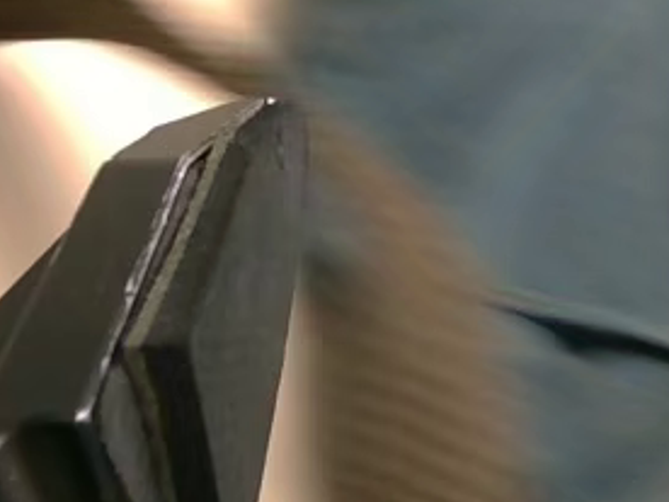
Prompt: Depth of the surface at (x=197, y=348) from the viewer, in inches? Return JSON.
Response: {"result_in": 2.6}

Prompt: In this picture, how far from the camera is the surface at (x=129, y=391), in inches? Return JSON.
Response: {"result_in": 2.6}

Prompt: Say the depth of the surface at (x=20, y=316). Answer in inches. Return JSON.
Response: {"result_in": 2.6}

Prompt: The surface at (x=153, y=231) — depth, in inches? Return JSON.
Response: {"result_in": 2.7}

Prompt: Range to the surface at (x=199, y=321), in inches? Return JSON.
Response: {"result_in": 2.6}

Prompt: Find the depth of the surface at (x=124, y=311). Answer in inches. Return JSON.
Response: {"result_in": 2.5}

